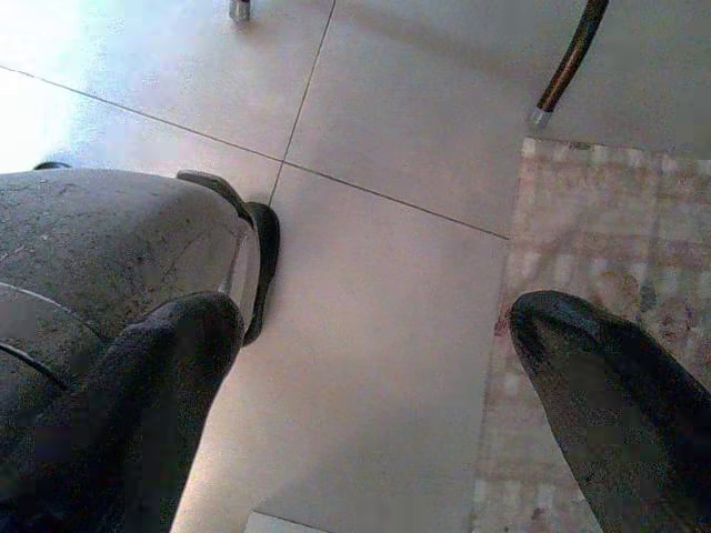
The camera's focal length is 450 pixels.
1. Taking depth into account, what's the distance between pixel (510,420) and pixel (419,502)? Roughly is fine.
Roughly 18 centimetres in a straight line.
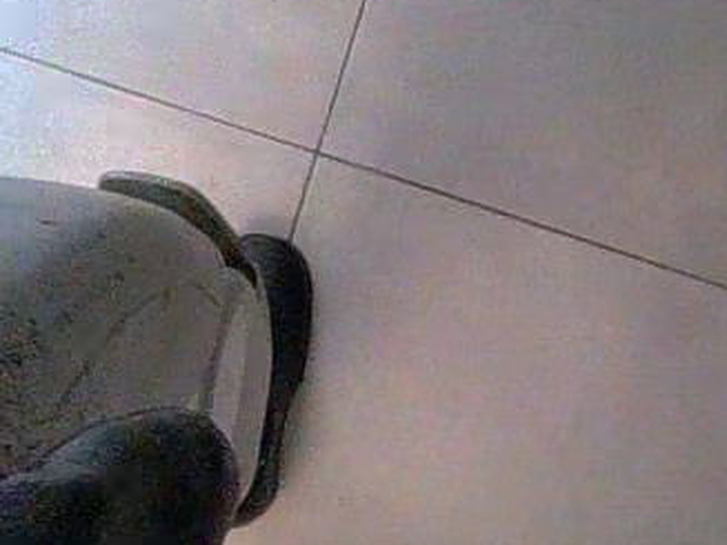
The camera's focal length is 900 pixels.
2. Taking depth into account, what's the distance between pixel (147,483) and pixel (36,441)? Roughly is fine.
Roughly 4 centimetres in a straight line.
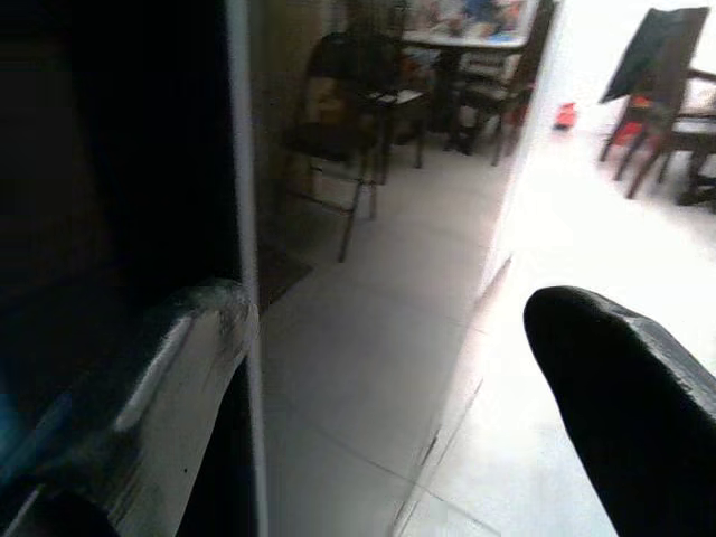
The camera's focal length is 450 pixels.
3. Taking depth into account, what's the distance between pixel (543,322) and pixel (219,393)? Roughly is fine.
Roughly 7 centimetres in a straight line.
